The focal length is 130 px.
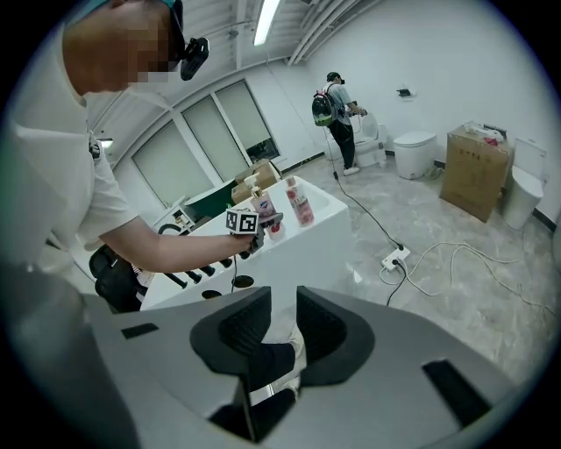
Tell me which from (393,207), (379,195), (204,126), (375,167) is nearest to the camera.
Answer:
(393,207)

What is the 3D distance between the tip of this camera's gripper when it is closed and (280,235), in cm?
42.6

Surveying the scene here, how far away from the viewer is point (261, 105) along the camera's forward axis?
2391mm

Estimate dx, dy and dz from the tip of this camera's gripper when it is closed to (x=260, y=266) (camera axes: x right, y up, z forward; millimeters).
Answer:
(-92, -131, 461)

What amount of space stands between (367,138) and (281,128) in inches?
75.91

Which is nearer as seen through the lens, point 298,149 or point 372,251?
point 372,251

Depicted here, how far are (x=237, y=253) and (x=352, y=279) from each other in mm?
786

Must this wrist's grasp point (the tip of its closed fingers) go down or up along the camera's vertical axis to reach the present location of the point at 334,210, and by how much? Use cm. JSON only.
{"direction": "up", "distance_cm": 11.0}

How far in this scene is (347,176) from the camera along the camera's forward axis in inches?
74.29

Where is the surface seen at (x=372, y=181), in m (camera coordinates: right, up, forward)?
(1.171, 0.559, 1.524)

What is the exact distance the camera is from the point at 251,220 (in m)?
0.385

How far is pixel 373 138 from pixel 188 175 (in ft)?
12.800

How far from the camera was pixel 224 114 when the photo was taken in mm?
2298

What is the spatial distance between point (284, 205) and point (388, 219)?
3.083 feet

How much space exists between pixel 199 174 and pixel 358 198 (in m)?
3.367

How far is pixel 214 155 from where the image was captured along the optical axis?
277.8cm

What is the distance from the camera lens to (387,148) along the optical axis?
182.0cm

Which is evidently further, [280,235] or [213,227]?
[213,227]

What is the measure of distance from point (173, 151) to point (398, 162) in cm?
425.6

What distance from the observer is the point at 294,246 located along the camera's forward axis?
1.830ft

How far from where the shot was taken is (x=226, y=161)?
2930mm

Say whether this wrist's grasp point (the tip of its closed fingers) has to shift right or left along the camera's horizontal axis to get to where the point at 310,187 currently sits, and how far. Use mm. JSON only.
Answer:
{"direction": "right", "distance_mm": 176}

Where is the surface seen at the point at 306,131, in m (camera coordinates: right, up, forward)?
(0.572, 2.284, 2.886)

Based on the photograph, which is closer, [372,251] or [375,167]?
[372,251]

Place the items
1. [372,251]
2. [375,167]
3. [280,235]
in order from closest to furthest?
[280,235] < [372,251] < [375,167]

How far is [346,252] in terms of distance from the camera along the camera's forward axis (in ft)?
2.211

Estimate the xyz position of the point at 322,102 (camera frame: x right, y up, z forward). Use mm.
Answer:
(486, 1527, 1283)
